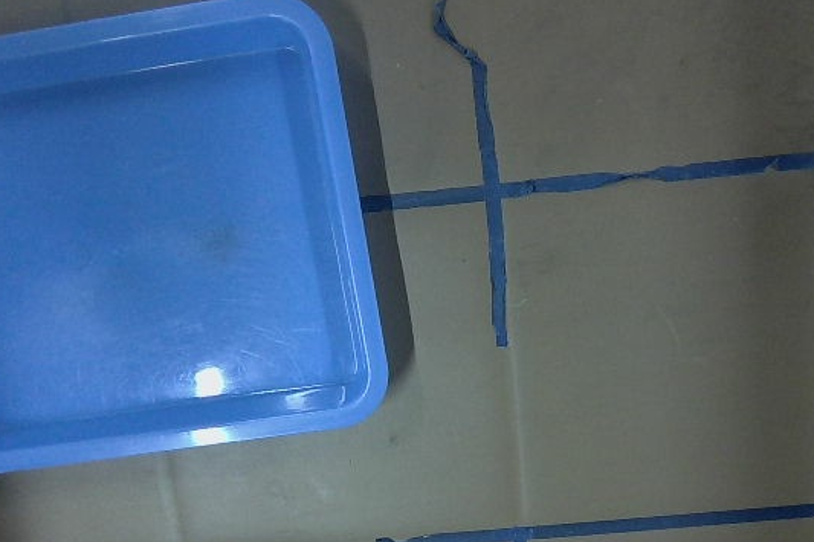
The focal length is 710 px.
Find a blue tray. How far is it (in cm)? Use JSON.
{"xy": [180, 296], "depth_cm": 47.0}
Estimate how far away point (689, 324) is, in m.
0.471
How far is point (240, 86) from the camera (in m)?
0.441
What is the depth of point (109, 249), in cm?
46.4
